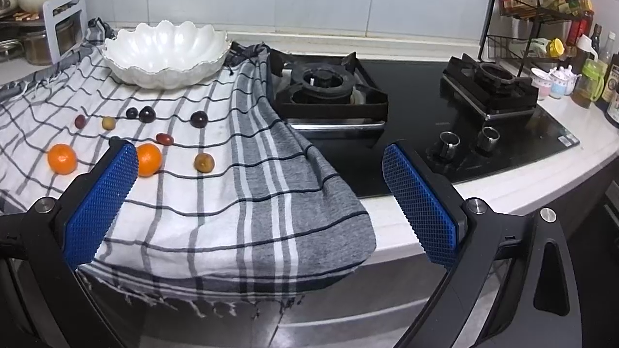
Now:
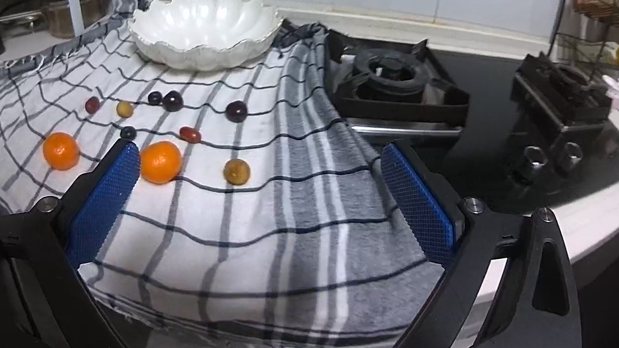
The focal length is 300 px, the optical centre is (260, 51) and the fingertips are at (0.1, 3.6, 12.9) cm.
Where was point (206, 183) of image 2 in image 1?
[182, 173]
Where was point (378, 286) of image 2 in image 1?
[318, 235]
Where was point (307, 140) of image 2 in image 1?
[256, 137]
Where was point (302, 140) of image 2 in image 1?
[252, 137]
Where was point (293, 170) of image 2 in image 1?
[247, 159]
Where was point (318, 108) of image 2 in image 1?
[262, 112]
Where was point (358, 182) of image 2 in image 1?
[297, 164]
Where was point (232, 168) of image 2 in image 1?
[201, 160]
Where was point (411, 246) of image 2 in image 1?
[341, 205]
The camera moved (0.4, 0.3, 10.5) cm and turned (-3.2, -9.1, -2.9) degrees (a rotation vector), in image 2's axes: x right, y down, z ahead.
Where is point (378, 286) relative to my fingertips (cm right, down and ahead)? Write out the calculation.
Match in image 1: (318, 235)
Lens distortion: too large to triangulate
Estimated depth ~ 16.8 cm
Right of the camera ~ 9.3 cm
Down from the camera ~ 18.4 cm
From the fingertips = (right, down, depth) - fingertips = (9.3, 18.4, 16.8) - (0.1, 3.6, 12.9) = (9.2, 14.8, 3.9) cm
Would closing now pinch that exact spot? no
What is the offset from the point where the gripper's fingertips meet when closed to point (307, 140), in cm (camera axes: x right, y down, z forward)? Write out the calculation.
Match in image 1: (256, 137)
Lens distortion: small
With the camera's turn undone = (256, 137) rotated by (3.2, 9.1, 2.9) degrees = (300, 121)
Parallax in y = 121 - 140 = -19 px
Pixels from centre = 121 - 51 = 70 px
Depth = (focal length * move down - pixels from centre * move ahead) / parallax = (300 * 0.3 - 70 * 10.5) / (-19) = (90 - 735) / (-19) = -645 / (-19) = 33.9 cm
Right of the camera ~ 5.5 cm
Down from the camera ~ 10.4 cm
From the fingertips = (right, down, depth) - fingertips = (5.5, 10.4, 33.9) - (0.1, 3.6, 12.9) = (5.4, 6.8, 21.0) cm
Would closing now pinch that exact spot? no
